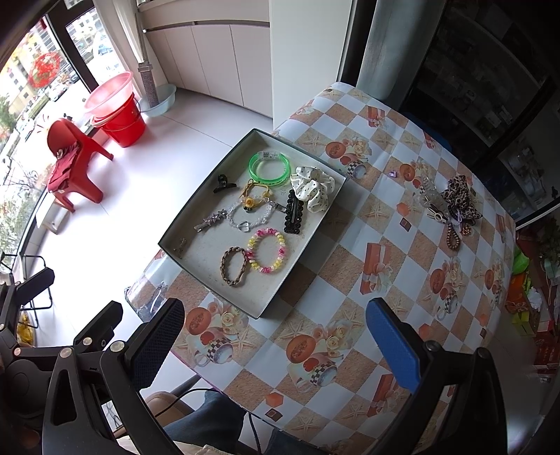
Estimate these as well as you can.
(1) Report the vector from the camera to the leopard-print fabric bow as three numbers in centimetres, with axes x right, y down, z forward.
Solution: 42.2, -9.7, 35.4
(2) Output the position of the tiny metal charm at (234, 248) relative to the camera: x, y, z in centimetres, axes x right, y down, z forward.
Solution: -6.6, 1.6, 35.5
